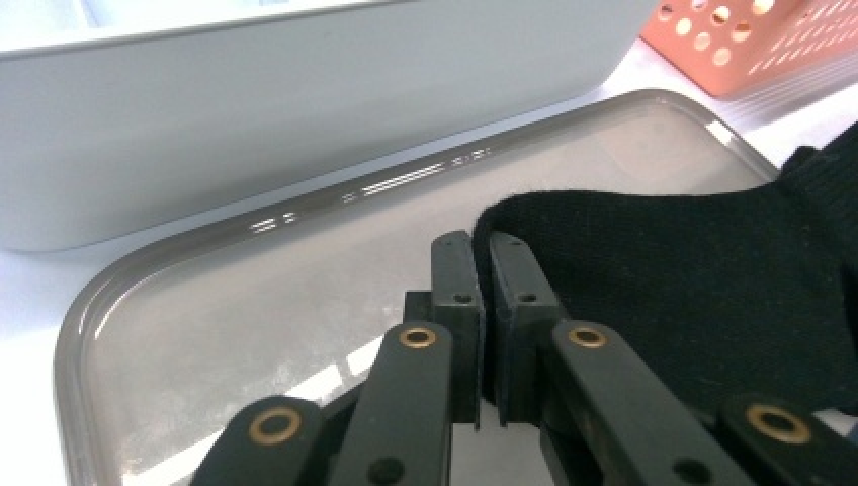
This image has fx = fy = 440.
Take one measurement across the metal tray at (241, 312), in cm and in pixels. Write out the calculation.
Actual span: about 30.8 cm
Opposite edges: (59, 418), (681, 97)
Apparent span = sqrt((681 - 59)^2 + (418 - 97)^2) = 700 px
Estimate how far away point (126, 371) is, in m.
0.130
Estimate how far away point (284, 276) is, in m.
0.155
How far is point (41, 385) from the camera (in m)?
0.125
